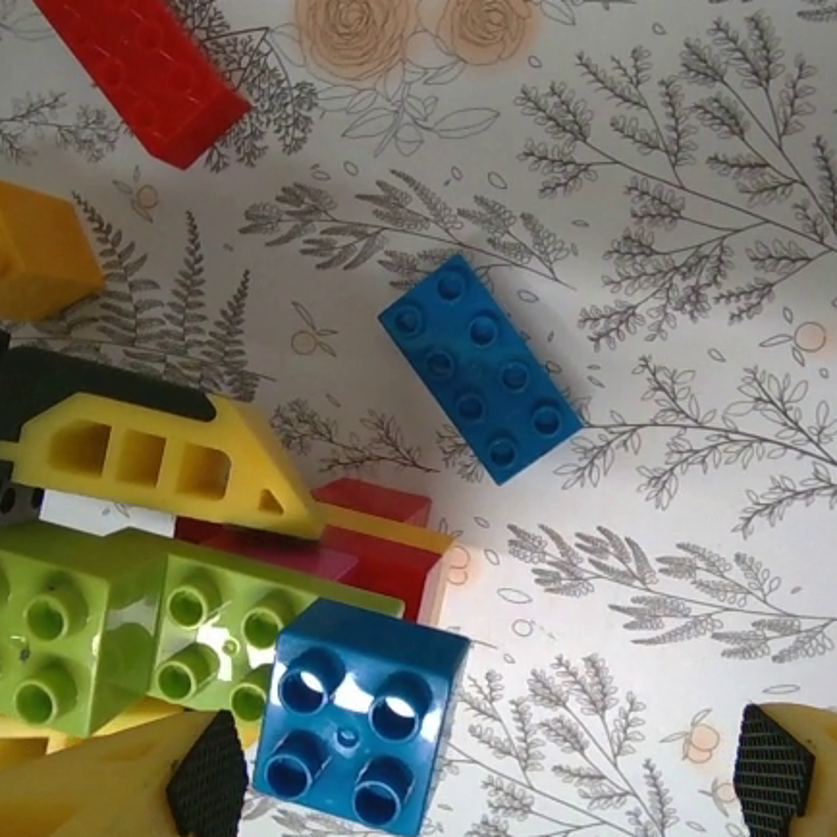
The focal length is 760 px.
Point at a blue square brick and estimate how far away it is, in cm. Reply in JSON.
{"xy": [357, 718], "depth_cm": 12.8}
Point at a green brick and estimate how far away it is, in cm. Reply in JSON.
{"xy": [43, 627], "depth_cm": 13.1}
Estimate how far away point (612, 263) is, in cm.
23.3
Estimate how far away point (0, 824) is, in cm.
7.0
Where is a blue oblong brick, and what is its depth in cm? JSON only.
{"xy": [481, 367], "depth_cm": 22.3}
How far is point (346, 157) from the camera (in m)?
0.24
